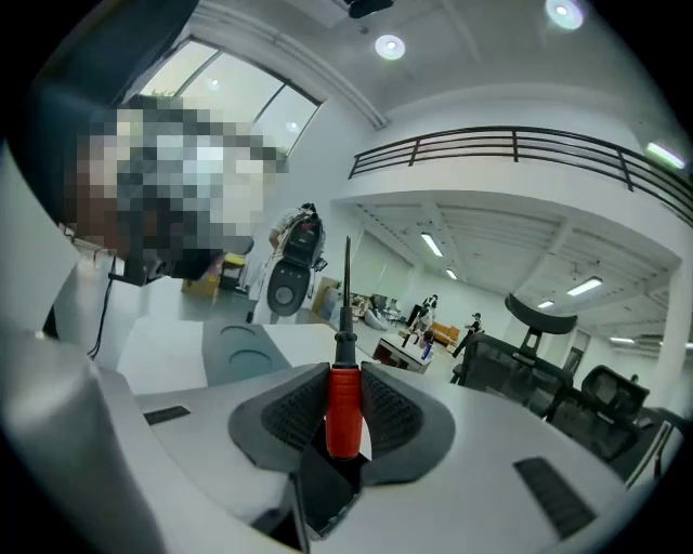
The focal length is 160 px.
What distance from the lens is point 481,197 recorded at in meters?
1.38

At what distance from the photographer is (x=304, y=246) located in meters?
1.36

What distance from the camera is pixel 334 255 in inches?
144.05

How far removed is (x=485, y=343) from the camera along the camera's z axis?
544 mm

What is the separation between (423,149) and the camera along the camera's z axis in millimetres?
1991

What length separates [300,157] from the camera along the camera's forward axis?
2536 mm

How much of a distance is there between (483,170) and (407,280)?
4837mm

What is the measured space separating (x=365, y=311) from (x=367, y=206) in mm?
2990

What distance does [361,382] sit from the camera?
9.2 centimetres

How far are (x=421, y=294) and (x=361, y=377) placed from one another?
21.041ft

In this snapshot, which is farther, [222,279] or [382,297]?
[382,297]

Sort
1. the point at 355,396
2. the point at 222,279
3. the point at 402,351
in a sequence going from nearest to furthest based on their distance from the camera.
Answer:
the point at 355,396 < the point at 402,351 < the point at 222,279

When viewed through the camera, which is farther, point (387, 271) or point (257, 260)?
point (387, 271)

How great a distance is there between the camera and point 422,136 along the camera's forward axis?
77.56 inches

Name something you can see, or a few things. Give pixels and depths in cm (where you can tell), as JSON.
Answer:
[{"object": "screwdriver", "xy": [343, 406], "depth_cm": 8.6}, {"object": "container", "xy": [325, 492]}]

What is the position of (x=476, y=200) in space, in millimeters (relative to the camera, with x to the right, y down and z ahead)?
(1524, -924, 1502)

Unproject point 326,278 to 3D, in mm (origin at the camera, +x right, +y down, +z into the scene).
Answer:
(-473, -19, 3791)

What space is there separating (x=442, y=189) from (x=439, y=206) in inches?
30.03
